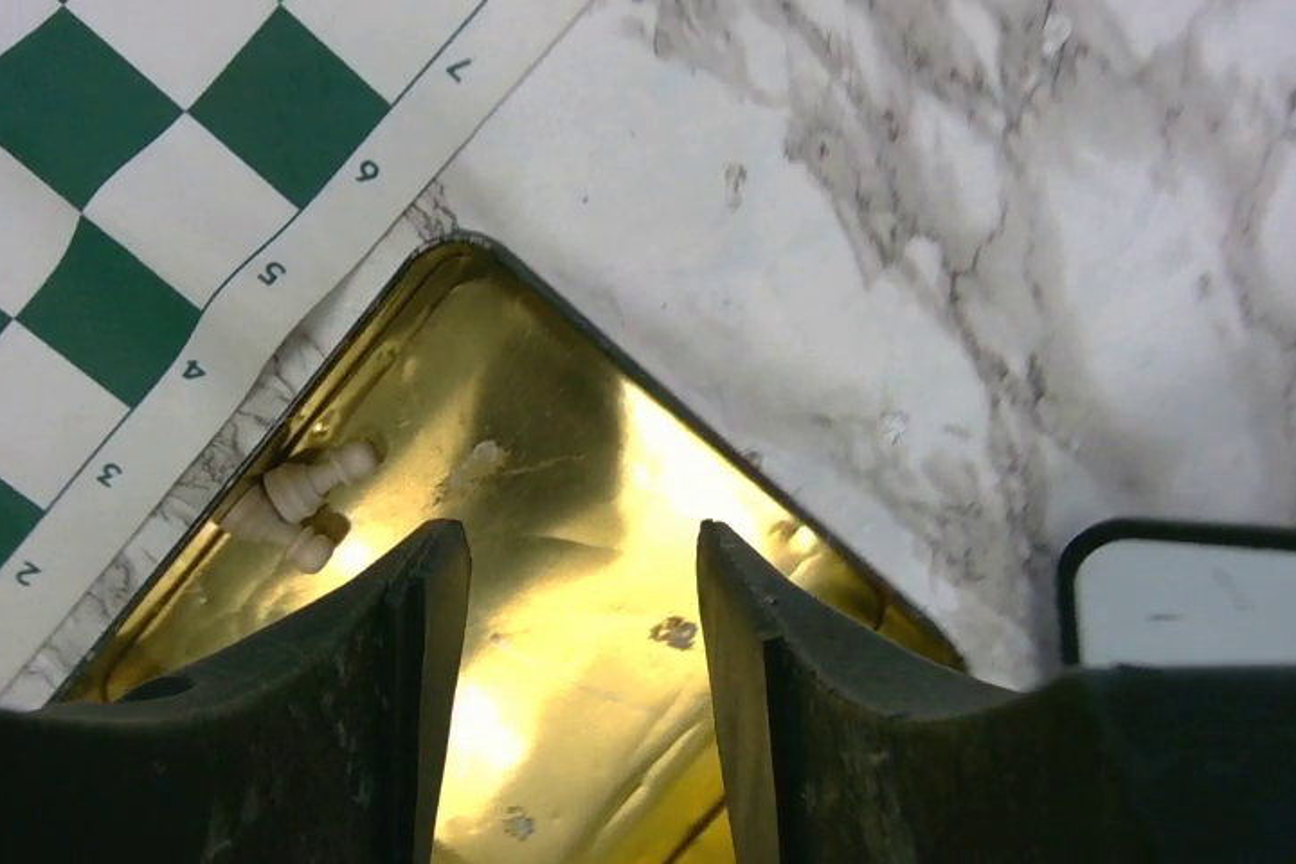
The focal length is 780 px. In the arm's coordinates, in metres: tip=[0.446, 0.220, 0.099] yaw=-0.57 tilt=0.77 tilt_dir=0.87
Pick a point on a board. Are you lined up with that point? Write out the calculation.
Board: pixel (40, 216)
Spot straight below the gripper: (556, 474)
Offset right in the image ≈ -0.132 m
Offset up in the image ≈ 0.071 m
Image right, in the arm's axes = (cos(yaw), sin(yaw)) = (cos(-0.57), sin(-0.57)) = (0.842, -0.540)
Image up, in the arm's axes = (-sin(yaw), cos(yaw)) = (0.540, 0.842)
Move = offset right × image right + offset up × image up = -0.132 × (0.842, -0.540) + 0.071 × (0.540, 0.842) = (-0.073, 0.131) m
Target = tip + move = (0.446, 0.220) + (-0.073, 0.131) = (0.373, 0.351) m
Distance to move = √((-0.073)² + 0.131²) = 0.150 m
Lined up (within 0.02 m)? 0.150 ≥ 0.02, so no
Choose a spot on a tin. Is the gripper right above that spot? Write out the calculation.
Tin: pixel (596, 450)
Spot straight below the gripper: (556, 474)
Offset right in the image ≈ 0.011 m
Offset up in the image ≈ 0.007 m
Image right, in the arm's axes = (cos(yaw), sin(yaw)) = (cos(-0.57), sin(-0.57)) = (0.842, -0.540)
Image up, in the arm's axes = (-sin(yaw), cos(yaw)) = (0.540, 0.842)
Move = offset right × image right + offset up × image up = 0.011 × (0.842, -0.540) + 0.007 × (0.540, 0.842) = (0.013, 0.000) m
Target = tip + move = (0.446, 0.220) + (0.013, 0.000) = (0.459, 0.220) m
Distance to move = √(0.013² + 0.000²) = 0.013 m
Lined up (within 0.02 m)? 0.013 < 0.02, so yes
